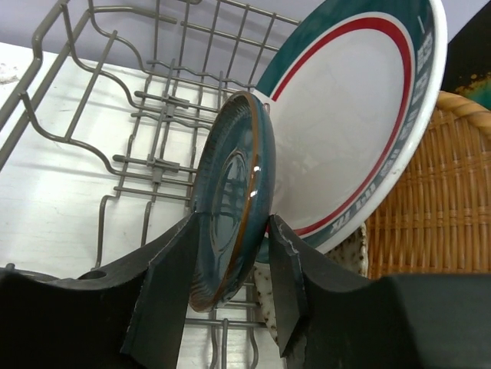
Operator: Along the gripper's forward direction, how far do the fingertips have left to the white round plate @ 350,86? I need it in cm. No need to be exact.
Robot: 9cm
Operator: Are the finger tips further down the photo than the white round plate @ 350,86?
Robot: yes
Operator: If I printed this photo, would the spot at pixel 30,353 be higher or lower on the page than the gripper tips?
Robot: lower
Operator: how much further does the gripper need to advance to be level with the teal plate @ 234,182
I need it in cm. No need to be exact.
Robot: 5cm
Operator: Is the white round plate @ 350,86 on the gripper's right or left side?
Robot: right
